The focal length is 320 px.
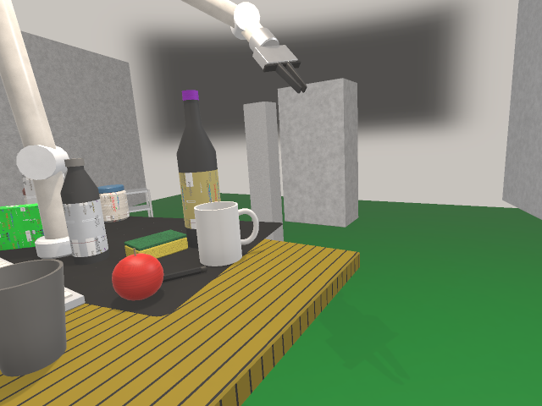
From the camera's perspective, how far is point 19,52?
1.866 ft

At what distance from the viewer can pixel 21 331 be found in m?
0.286

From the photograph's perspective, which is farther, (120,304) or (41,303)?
(120,304)

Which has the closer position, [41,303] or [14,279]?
[41,303]

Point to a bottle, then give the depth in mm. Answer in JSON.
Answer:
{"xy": [83, 215], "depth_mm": 561}

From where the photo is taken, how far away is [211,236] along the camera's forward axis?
521 mm

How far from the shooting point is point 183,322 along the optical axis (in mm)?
369

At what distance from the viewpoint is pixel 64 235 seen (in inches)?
25.05

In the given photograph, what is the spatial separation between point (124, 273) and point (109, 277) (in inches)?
5.42

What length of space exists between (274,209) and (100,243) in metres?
2.096

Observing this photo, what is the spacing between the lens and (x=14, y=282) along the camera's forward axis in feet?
1.088

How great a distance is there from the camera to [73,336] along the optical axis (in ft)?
1.167

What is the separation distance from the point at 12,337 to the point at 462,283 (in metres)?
2.402

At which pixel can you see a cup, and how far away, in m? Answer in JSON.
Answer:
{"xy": [31, 315], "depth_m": 0.289}

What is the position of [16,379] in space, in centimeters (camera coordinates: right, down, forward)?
(-23.5, 16.3, 29.3)

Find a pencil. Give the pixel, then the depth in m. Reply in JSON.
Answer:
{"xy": [184, 273], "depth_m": 0.490}

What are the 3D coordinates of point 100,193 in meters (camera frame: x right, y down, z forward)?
(-0.474, -0.027, 0.882)

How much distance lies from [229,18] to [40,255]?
667 mm

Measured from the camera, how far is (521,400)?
3.910ft

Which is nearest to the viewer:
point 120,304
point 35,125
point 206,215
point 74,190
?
point 120,304
